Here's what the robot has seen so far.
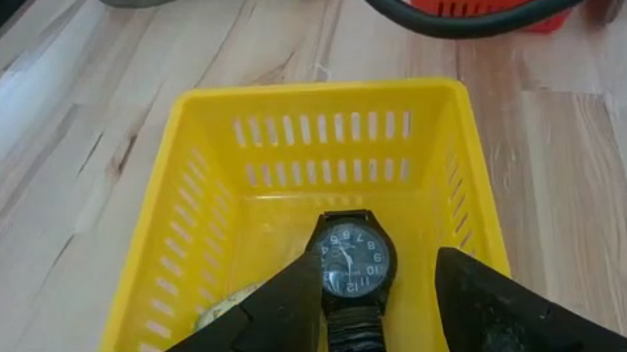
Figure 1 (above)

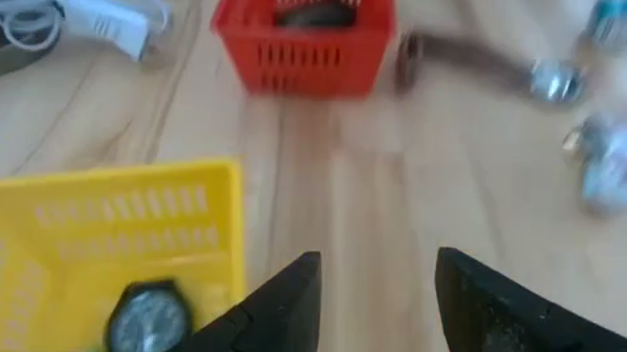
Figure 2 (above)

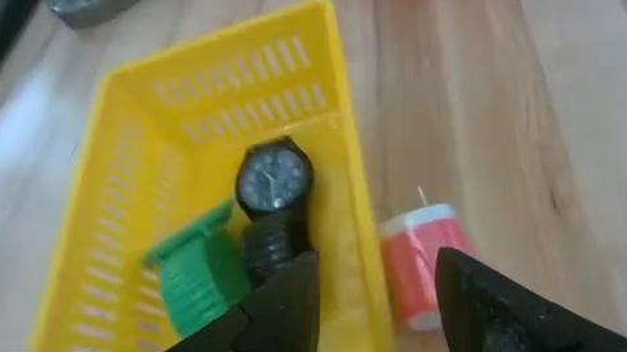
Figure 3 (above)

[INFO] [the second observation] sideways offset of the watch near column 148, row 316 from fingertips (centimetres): left 9.4
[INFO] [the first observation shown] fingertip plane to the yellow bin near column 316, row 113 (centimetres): 7.8
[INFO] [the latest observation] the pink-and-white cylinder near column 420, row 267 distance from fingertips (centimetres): 3.2
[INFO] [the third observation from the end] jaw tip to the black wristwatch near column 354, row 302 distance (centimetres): 5.3
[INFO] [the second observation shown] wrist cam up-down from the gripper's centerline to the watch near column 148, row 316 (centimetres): down 5.5
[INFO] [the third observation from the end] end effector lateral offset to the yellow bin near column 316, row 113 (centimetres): left 2.1
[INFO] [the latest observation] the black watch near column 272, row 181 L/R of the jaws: left
